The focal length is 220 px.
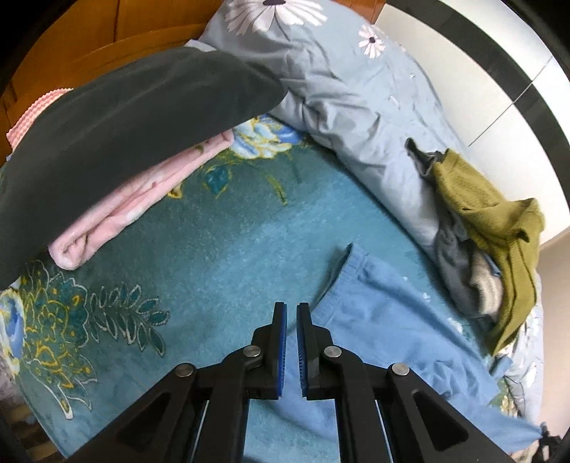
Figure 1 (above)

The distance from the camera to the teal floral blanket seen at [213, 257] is 22 cm.
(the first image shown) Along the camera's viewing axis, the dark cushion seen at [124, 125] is 13 cm out.
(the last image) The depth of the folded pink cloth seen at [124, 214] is 19 cm.
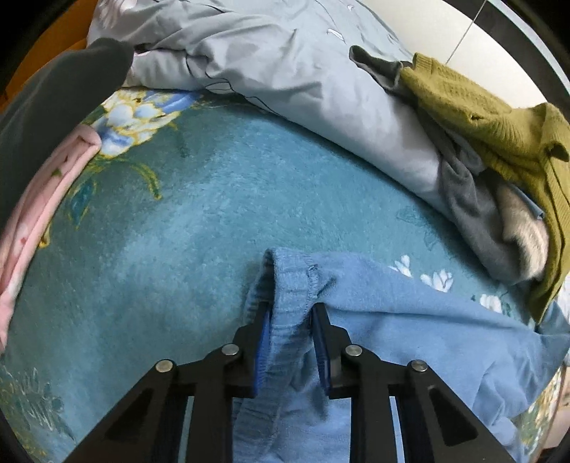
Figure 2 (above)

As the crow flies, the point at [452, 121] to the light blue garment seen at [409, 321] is 19 cm.
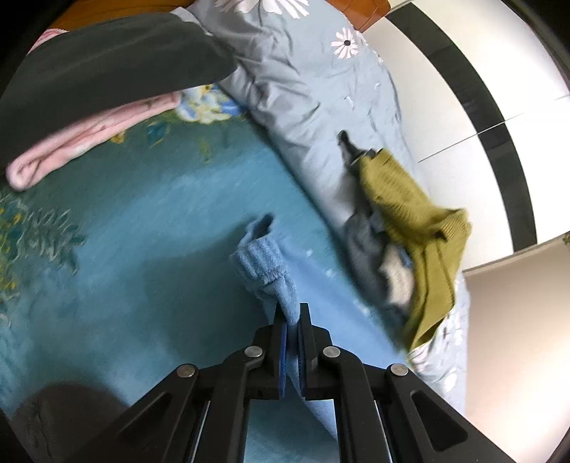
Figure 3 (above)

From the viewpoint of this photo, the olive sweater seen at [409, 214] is 36 cm away.
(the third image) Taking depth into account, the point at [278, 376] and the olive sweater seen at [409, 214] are 39 cm apart.
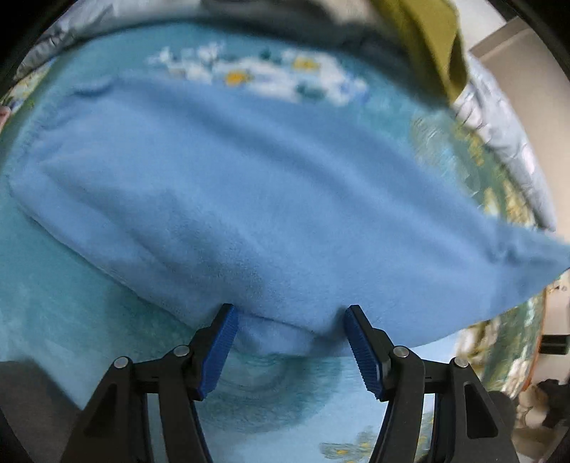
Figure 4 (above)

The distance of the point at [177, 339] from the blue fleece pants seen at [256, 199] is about 10 cm.
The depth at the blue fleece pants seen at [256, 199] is 13 cm.
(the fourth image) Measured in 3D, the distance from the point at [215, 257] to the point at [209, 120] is 10 cm.
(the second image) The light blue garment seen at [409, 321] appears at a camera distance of 15 cm.
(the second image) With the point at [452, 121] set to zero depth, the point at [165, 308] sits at -2 cm.
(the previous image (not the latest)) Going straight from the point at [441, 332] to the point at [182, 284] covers 79 cm.
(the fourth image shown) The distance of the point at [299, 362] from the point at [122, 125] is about 22 cm.
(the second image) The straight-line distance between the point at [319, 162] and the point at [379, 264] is 11 cm.
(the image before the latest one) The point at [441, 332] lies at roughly 59 cm from the camera.
